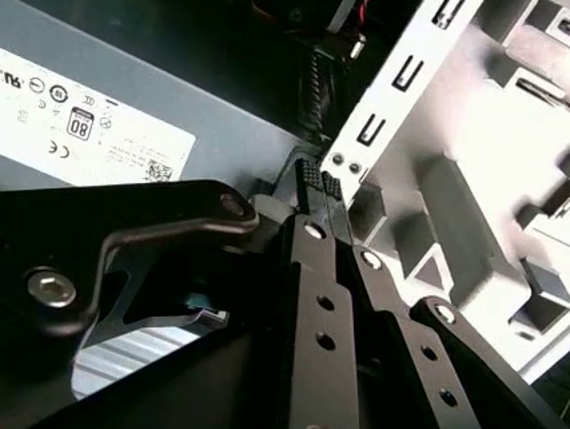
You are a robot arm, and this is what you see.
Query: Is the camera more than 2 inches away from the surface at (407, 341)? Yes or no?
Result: yes
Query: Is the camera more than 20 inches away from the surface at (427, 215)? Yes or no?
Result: no
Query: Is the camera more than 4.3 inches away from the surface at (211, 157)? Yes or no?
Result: yes
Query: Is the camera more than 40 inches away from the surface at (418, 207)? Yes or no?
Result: no
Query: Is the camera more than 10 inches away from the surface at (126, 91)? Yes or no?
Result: no
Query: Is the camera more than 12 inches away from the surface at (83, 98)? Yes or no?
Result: no
